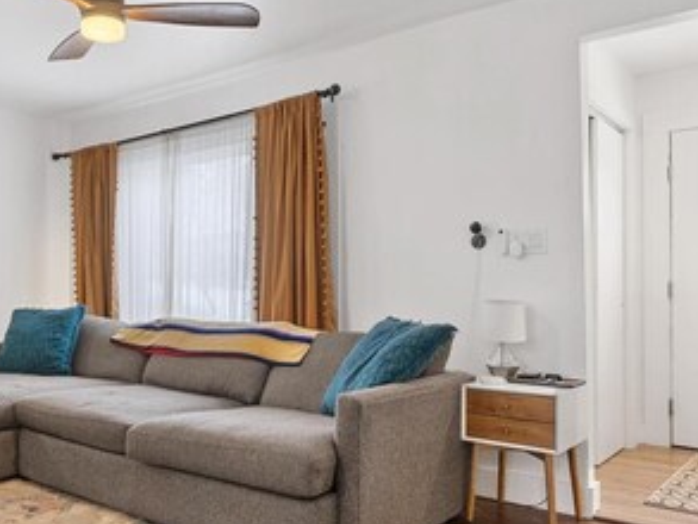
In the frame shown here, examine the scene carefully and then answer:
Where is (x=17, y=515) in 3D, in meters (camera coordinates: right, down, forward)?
(-1.46, 1.12, 2.92)

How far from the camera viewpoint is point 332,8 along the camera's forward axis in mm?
3797

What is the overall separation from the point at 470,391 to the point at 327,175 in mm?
1665

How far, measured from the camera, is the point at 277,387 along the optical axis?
11.6ft

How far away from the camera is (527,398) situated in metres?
3.11

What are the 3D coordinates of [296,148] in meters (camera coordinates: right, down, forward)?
(-0.33, -0.67, 4.33)

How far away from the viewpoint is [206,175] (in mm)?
4882

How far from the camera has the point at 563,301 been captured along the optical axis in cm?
356

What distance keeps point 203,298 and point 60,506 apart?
6.56 ft

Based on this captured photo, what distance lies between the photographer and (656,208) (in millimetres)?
5035

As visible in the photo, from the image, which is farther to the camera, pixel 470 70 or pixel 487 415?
pixel 470 70

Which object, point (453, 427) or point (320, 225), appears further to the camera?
point (320, 225)

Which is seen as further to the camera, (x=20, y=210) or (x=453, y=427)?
(x=20, y=210)

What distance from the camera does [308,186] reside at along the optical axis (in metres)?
4.24

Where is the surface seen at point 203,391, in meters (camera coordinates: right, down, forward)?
(-0.79, 0.70, 3.77)

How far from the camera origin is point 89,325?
4.56 metres

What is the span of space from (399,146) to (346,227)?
55cm

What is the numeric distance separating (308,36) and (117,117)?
2038 mm

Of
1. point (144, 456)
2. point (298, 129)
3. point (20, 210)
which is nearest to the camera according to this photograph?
point (144, 456)

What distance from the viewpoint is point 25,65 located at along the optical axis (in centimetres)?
443

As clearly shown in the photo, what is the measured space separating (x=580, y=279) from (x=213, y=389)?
1876mm

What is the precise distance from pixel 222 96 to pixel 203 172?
53 centimetres

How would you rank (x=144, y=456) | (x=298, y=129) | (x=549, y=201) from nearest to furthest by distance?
(x=144, y=456) < (x=549, y=201) < (x=298, y=129)
